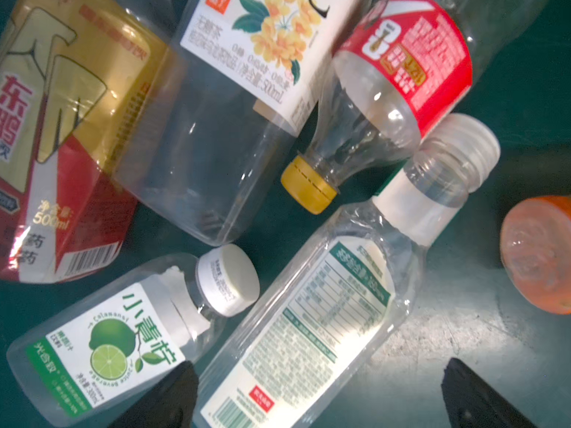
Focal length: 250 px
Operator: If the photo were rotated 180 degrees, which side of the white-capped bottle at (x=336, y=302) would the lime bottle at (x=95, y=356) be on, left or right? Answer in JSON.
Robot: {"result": "right"}
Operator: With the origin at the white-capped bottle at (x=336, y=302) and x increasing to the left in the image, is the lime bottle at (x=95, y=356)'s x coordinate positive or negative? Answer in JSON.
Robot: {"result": "positive"}
